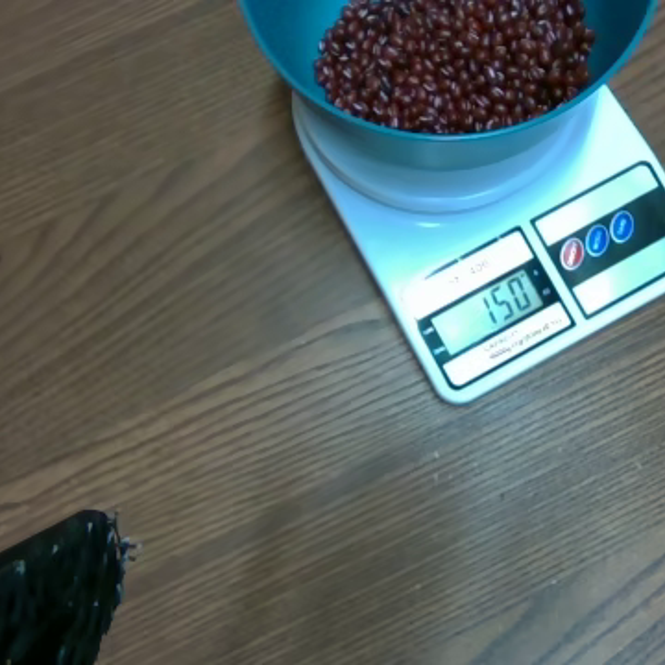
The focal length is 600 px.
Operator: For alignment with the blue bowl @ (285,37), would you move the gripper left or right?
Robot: For alignment with the blue bowl @ (285,37), the direction of travel is left.
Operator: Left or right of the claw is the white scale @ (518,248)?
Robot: Aligning the TCP with the white scale @ (518,248) requires a shift to the right.
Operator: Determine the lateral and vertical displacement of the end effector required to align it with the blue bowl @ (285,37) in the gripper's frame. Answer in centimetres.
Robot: In the gripper's frame, pointing the fingers straight at the blue bowl @ (285,37) calls for a shift of 5.5 cm left and 7.4 cm up.
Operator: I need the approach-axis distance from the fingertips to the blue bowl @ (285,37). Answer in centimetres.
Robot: The axial distance from the jaws to the blue bowl @ (285,37) is 21.7 cm.
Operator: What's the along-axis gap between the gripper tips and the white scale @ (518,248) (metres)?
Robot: The forward offset of the white scale @ (518,248) from the gripper's fingertips along the gripper's pointing direction is 0.210 m.
